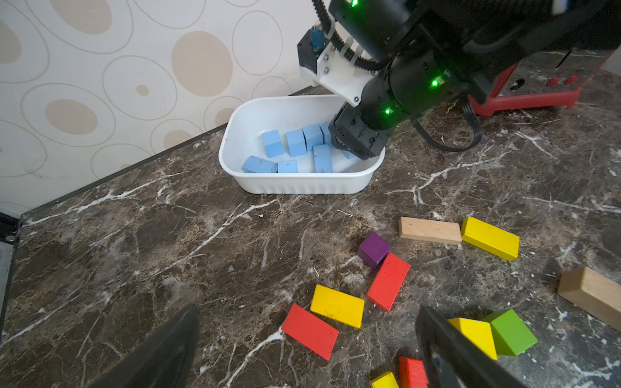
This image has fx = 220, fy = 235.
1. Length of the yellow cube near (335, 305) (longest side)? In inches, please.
roughly 2.3 inches
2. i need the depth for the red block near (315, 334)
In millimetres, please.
roughly 242 millimetres
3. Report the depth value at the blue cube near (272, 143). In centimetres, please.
roughly 37.3 centimetres
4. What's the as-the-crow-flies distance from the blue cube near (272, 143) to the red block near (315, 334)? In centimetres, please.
roughly 27.2 centimetres
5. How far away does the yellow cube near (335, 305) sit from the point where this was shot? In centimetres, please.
roughly 25.7 centimetres
